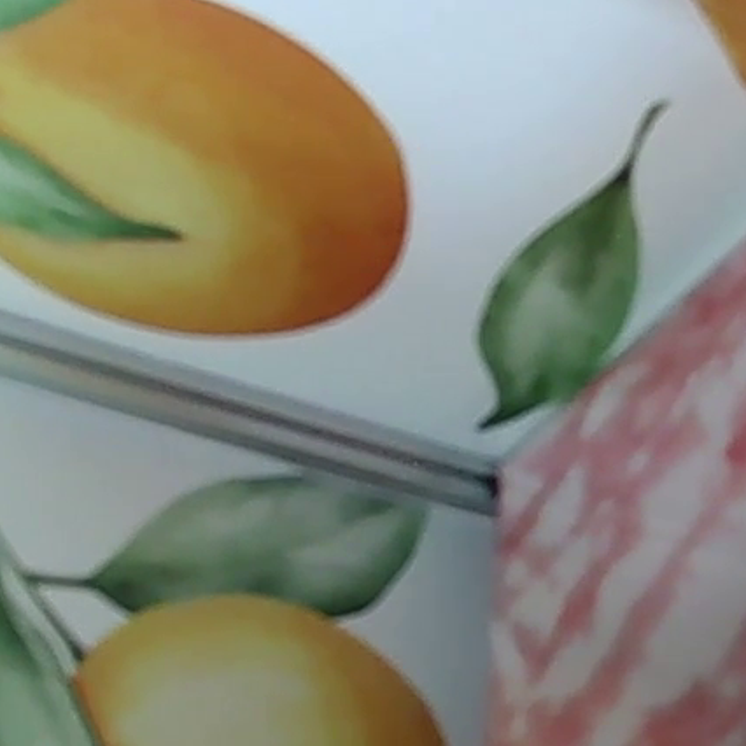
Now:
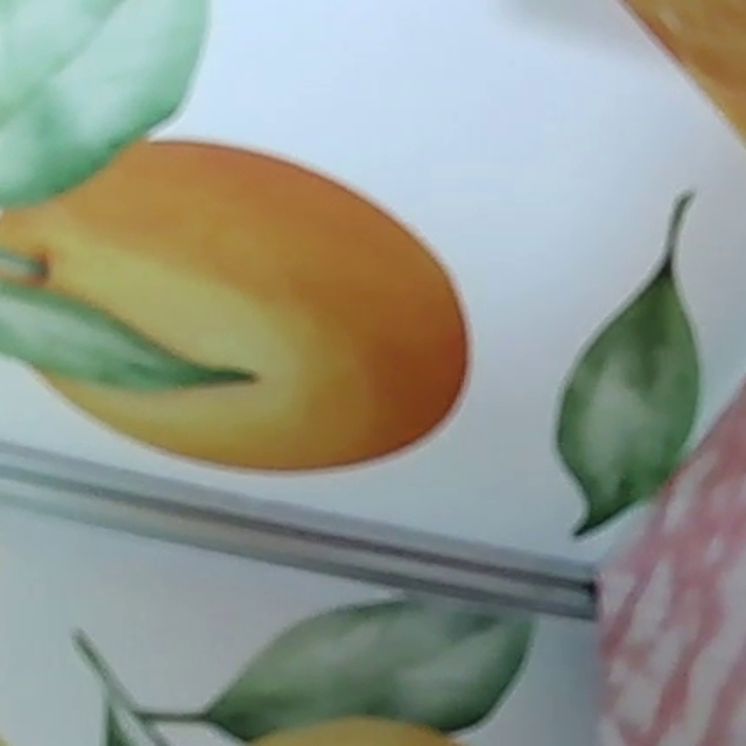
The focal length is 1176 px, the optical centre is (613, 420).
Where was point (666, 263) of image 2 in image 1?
[625, 169]
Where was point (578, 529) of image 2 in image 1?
[485, 422]
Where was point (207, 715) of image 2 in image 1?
[93, 581]
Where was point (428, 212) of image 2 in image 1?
[390, 87]
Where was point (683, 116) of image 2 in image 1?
[673, 25]
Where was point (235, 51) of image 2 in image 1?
out of view
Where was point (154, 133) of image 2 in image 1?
out of view
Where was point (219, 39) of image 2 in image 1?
out of view
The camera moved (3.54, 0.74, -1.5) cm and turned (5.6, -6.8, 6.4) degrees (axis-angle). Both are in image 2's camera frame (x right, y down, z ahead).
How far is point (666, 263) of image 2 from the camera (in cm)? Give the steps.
Same point in image 1: (625, 169)
Lens distortion: small
Corrected for the turn = (625, 169) rotated by (-5.6, 6.8, -6.4) degrees = (742, 278)
Parallax in x = 742 - 666 = 76 px
Pixels from centre = 742 - 613 = 129 px
Depth = (focal length * move right - pixels from centre * move ahead) / parallax = (1176 * 3.54 - 129 * (-1.5)) / 76 = (4163.04 - (-193.5)) / 76 = 4356.54 / 76 = 57.3 cm
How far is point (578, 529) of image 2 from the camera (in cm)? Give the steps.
Same point in image 1: (485, 422)
Lens distortion: small
Corrected for the turn = (485, 422) rotated by (-5.6, 6.8, -6.4) degrees = (632, 543)
Parallax in x = 632 - 578 = 54 px
Pixels from centre = 632 - 613 = 19 px
Depth = (focal length * move right - pixels from centre * move ahead) / parallax = (1176 * 3.54 - 19 * (-1.5)) / 54 = (4163.04 - (-28.5)) / 54 = 4191.54 / 54 = 77.6 cm
